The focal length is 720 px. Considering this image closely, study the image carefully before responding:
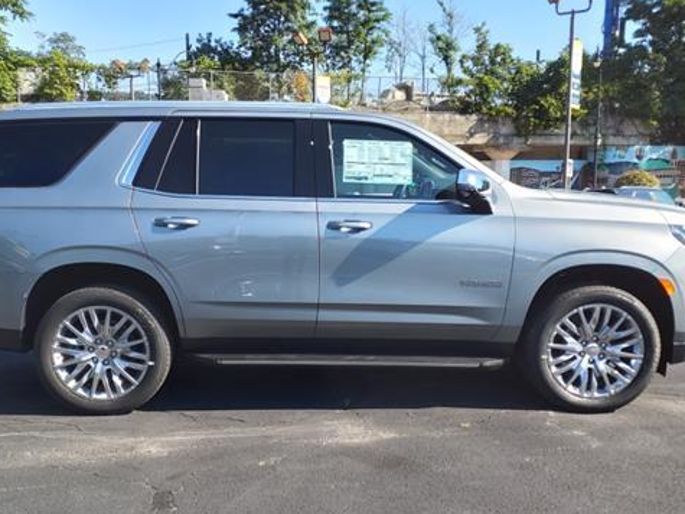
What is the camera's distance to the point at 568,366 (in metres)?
4.84

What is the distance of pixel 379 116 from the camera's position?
4.89 m

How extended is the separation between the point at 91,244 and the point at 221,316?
0.95 meters

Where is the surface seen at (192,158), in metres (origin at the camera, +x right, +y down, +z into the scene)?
(-1.00, -0.65, 4.78)

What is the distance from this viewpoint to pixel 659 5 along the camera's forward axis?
110 feet

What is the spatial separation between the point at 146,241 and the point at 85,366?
95 centimetres

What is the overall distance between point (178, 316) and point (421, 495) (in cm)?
203

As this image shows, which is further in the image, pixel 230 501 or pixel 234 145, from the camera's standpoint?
pixel 234 145

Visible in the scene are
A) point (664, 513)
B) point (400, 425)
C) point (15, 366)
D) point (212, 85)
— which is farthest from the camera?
point (212, 85)

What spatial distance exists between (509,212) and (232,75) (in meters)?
30.1

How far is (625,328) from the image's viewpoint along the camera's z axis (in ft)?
15.8

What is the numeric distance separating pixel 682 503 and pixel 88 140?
4.08 meters

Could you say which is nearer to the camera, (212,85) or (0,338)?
(0,338)

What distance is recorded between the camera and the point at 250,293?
15.3 ft

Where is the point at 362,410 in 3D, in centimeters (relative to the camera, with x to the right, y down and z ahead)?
(14, 105, 491)

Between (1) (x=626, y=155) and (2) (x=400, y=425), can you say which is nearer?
(2) (x=400, y=425)

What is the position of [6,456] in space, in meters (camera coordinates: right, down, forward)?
(-1.97, 1.17, 4.12)

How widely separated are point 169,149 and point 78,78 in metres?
29.5

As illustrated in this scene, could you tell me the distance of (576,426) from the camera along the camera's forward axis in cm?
462

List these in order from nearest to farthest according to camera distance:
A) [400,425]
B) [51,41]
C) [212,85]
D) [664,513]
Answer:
[664,513], [400,425], [212,85], [51,41]

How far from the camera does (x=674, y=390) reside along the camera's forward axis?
5.44 metres

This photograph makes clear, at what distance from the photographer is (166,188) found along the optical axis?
15.5 feet

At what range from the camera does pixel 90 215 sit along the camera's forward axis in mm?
4636
